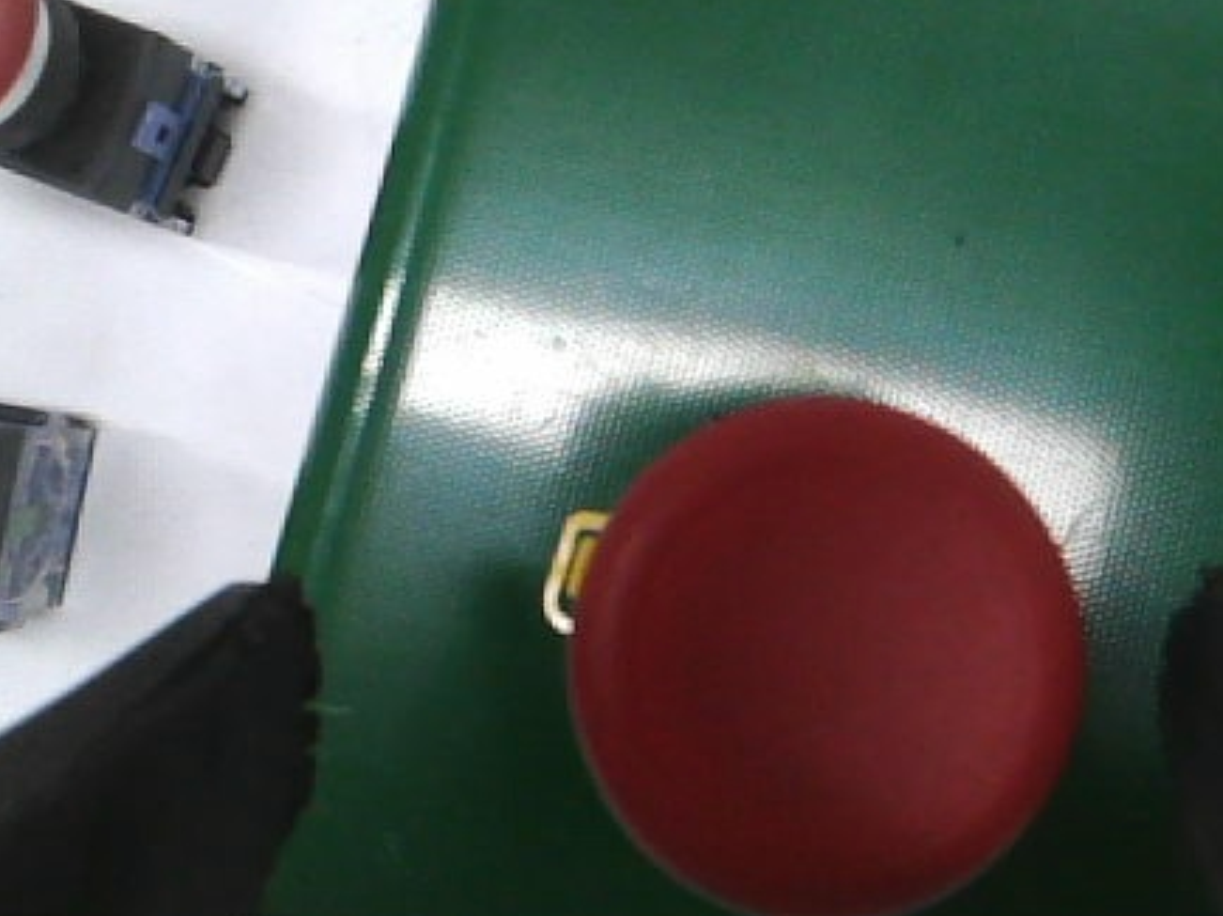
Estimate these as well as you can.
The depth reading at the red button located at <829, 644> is 5.2 inches.
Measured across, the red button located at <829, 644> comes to 1.9 inches.
